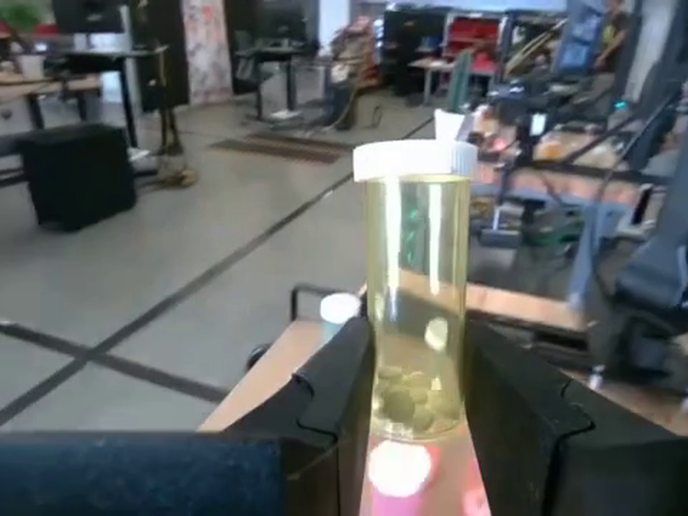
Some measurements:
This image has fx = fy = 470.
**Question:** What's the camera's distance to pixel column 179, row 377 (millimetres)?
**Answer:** I'd estimate 1834 millimetres.

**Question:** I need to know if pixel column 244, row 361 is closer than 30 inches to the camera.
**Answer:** no

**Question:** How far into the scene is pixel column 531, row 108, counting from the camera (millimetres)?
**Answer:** Around 1352 millimetres.

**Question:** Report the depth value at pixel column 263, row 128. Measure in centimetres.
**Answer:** That's 582.8 centimetres.

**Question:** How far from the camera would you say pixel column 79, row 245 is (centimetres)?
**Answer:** Looks like 285.5 centimetres.

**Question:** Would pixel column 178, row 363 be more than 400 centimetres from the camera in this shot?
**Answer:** no

